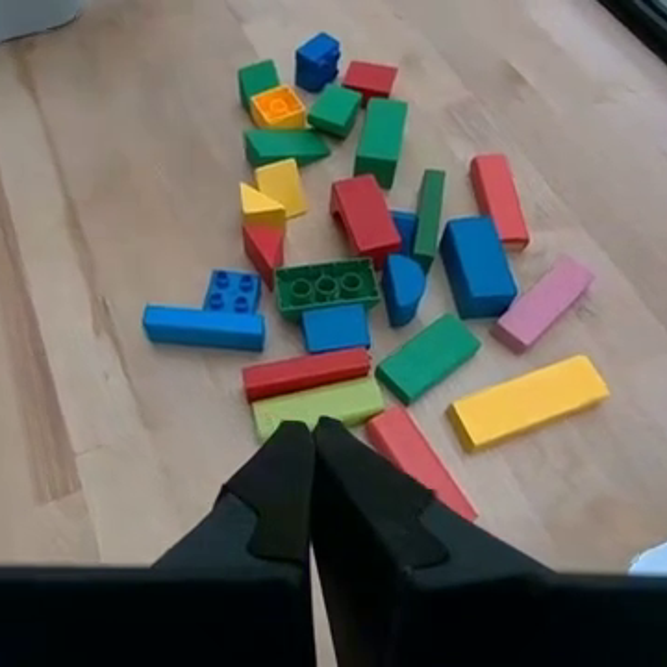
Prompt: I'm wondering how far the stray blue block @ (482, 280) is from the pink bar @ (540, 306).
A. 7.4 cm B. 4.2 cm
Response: B

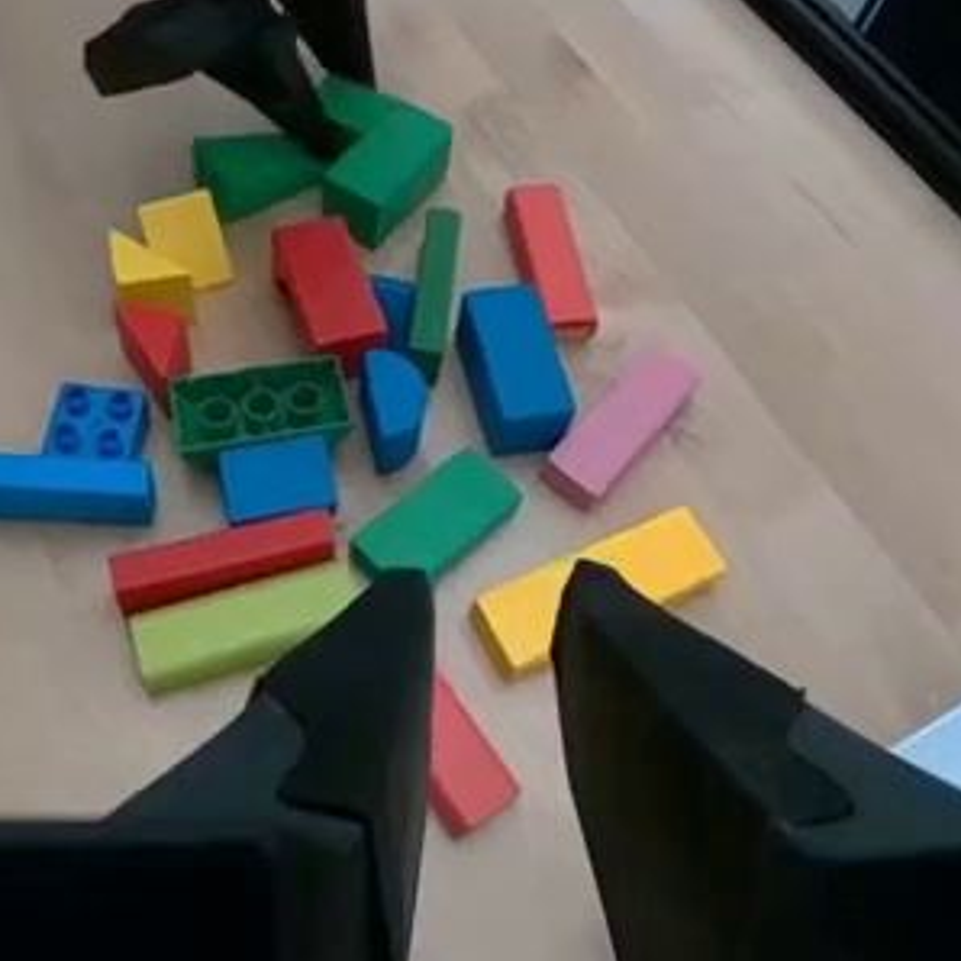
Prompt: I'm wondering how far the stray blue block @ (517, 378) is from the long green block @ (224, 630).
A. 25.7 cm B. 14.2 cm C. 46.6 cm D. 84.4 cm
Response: B

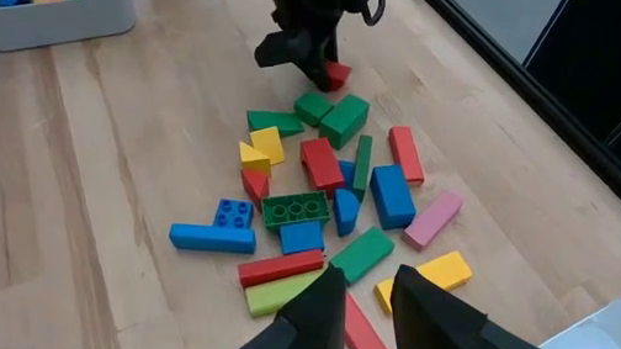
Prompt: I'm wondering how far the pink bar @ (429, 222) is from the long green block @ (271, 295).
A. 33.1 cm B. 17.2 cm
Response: B

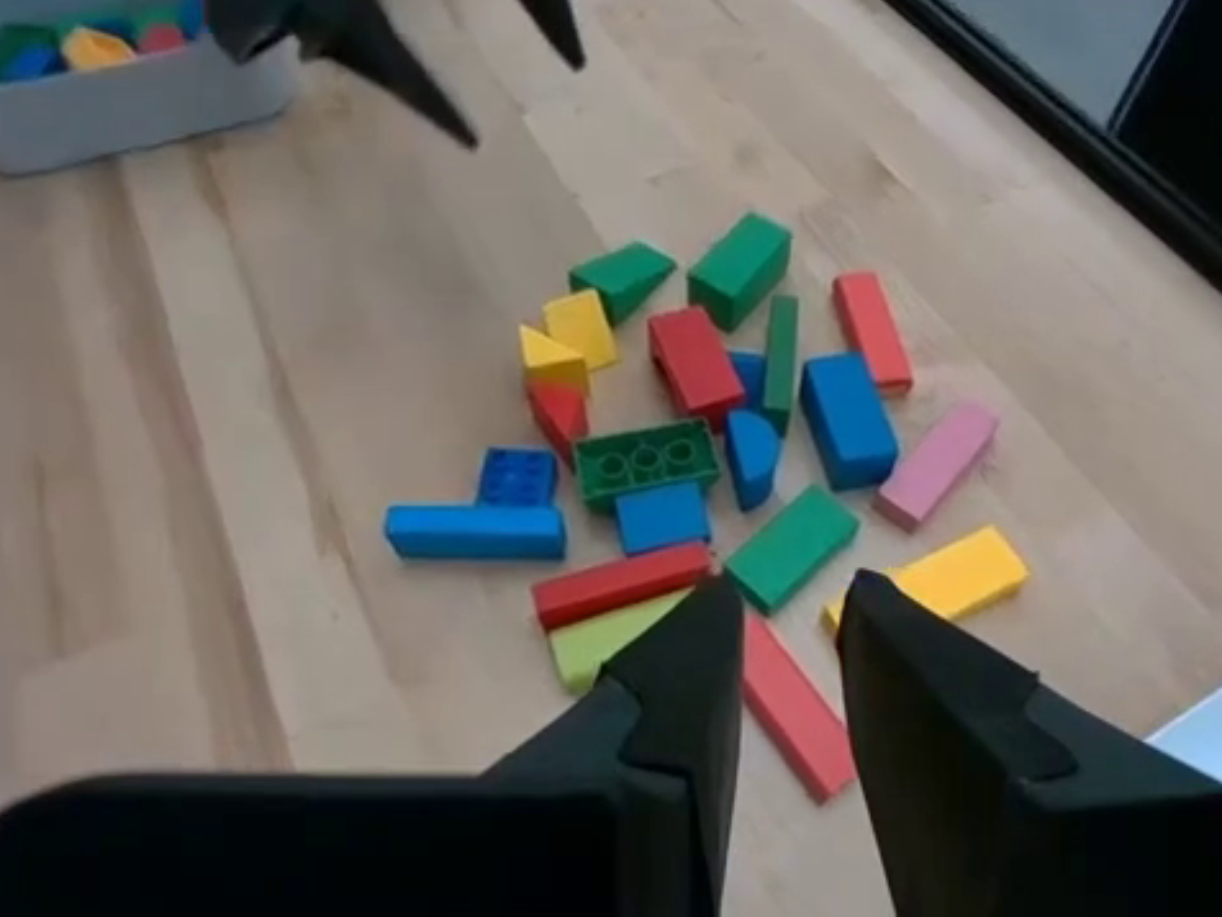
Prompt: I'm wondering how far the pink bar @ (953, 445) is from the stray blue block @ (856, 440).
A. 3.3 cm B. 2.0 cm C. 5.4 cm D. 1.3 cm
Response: C

